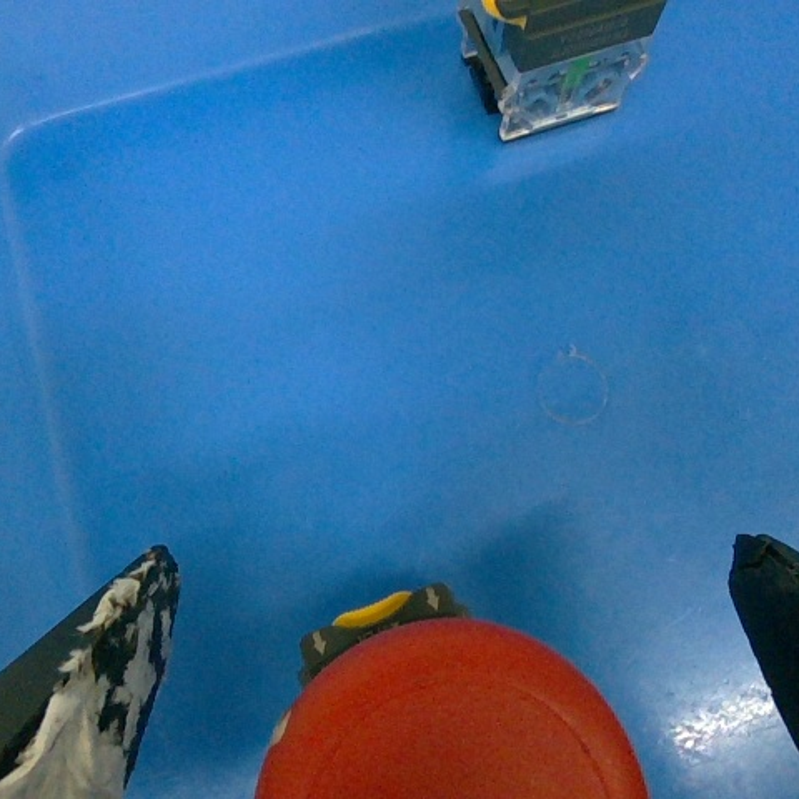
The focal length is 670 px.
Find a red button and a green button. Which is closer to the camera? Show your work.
Red button: at (455, 714), depth ~ 6.8 cm
Green button: at (565, 59), depth ~ 14.0 cm
Depths: 6.8 < 14.0
Closer to the camera: red button
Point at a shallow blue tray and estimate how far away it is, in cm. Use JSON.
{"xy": [270, 332], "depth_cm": 14.7}
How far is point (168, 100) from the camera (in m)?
0.162
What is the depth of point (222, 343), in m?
0.146
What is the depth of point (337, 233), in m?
0.154
